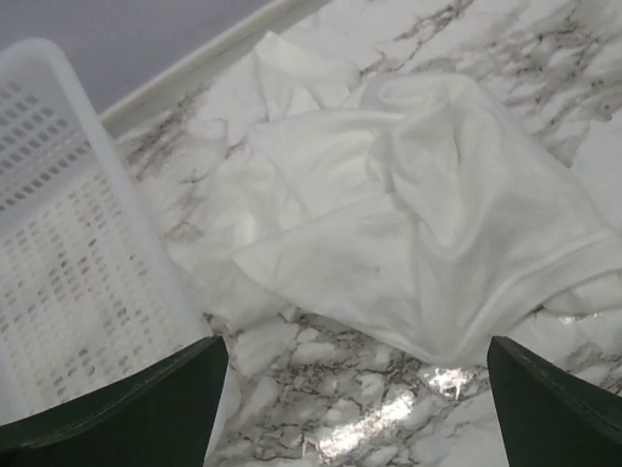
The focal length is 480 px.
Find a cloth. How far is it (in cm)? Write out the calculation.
Pixel: (390, 207)
Edges: (388, 343), (446, 74)
Size in pixels = √((446 − 388)² + (343 − 74)²) = 275 px
Real size ≈ 18.6 cm
Depth = focal length × real size ÷ size in pixels = 480 × 18.6 ÷ 275 = 32.5 cm
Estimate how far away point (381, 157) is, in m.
0.317
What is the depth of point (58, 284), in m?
0.428
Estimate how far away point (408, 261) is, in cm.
30.4
